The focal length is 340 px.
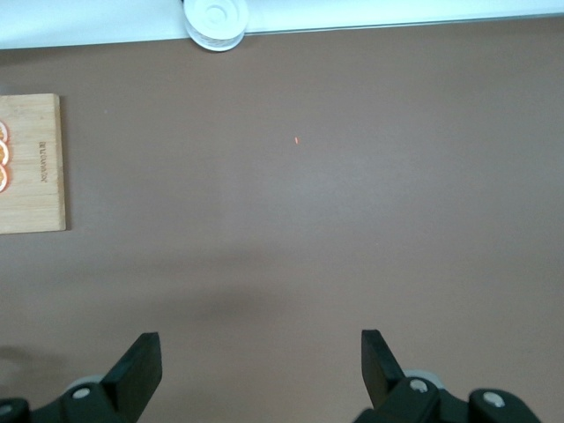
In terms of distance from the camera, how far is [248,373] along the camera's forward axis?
1.942 ft

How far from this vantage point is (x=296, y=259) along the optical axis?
0.596 metres

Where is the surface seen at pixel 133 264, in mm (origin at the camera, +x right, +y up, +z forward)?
(-263, -91, 593)

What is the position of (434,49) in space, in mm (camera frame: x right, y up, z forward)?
(267, 291, 602)

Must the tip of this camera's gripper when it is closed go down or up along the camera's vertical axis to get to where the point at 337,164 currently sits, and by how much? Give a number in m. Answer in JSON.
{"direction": "up", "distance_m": 0.145}

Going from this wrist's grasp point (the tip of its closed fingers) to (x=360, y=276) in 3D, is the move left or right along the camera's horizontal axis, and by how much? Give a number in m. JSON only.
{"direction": "right", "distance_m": 0.145}

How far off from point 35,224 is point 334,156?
1.725 ft

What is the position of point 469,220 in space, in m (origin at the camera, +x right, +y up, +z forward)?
(0.327, -0.014, 0.598)

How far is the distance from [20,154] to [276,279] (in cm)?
48.5

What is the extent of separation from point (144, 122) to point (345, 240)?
40.7 cm

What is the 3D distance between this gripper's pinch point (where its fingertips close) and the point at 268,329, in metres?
0.453

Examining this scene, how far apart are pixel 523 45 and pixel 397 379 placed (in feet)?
2.360

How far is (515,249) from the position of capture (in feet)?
1.961

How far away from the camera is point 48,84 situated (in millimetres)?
597

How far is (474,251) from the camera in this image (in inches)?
23.52

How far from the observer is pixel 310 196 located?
59.7 centimetres

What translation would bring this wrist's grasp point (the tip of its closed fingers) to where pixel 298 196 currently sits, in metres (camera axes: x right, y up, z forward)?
(0.035, 0.089, 0.433)

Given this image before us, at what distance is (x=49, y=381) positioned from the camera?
23.12 inches

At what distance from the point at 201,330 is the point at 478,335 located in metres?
0.487

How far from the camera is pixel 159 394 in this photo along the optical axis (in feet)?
1.932

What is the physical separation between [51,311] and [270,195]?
43.3 centimetres

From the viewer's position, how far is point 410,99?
1.970 feet
